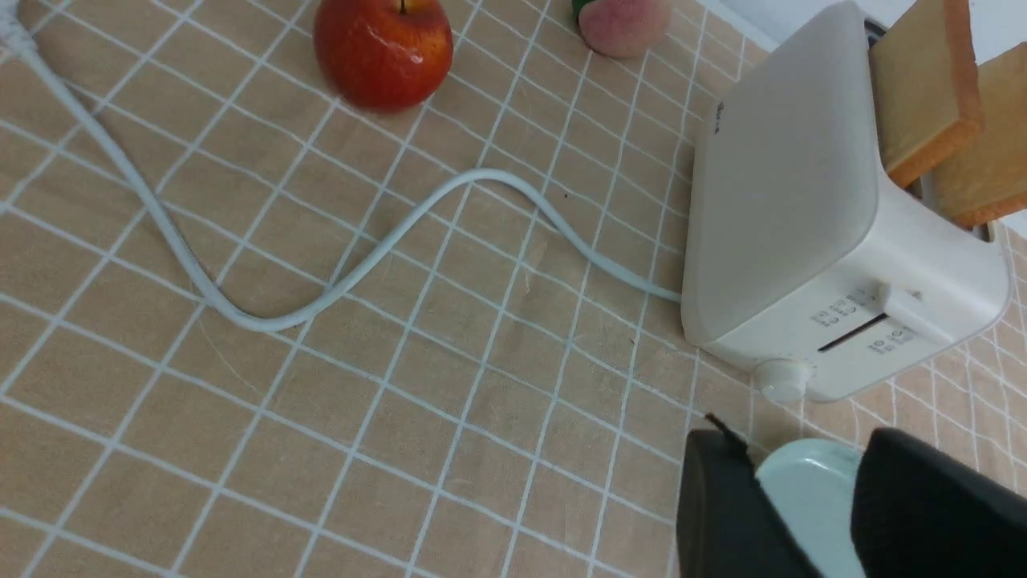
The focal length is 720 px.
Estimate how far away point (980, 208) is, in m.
0.399
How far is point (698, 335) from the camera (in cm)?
45.6
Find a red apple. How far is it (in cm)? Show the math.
Pixel: (383, 38)
Edge pixels: (316, 55), (452, 55)
Size in the image = 452 − 316 = 136 px
Real size ≈ 7.6 cm
Distance from the camera = focal length × real size ÷ size in the image = 720 × 7.6 ÷ 136 = 40.2 cm
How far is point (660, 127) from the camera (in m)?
0.589
